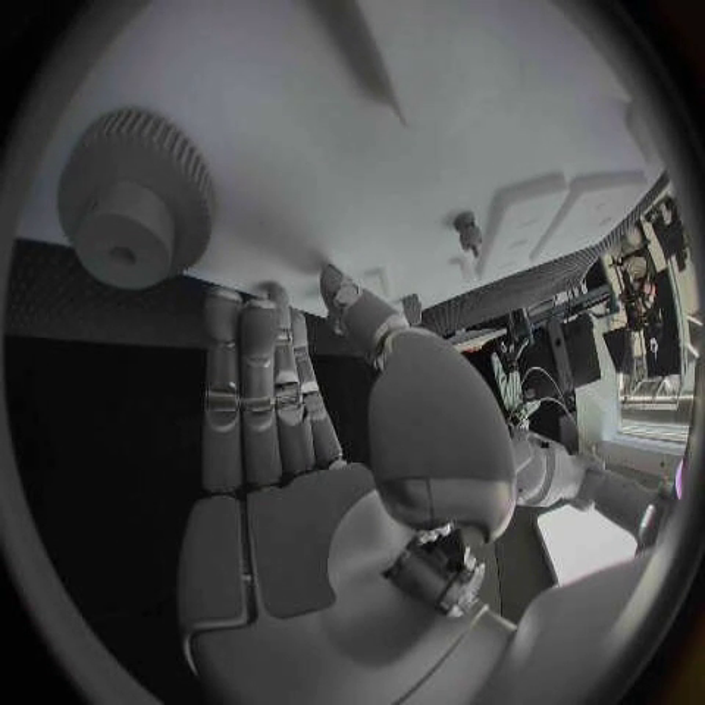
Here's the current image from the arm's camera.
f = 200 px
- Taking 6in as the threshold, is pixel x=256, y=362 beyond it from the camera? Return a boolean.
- False
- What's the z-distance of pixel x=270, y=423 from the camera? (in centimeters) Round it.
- It's 9cm away.
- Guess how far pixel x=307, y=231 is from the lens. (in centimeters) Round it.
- It's about 9cm away.
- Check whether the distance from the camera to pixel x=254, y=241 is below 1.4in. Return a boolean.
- False
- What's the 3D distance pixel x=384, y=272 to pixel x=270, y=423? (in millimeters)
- I'd say 106mm.
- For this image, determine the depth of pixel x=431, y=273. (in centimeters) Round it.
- About 16cm.
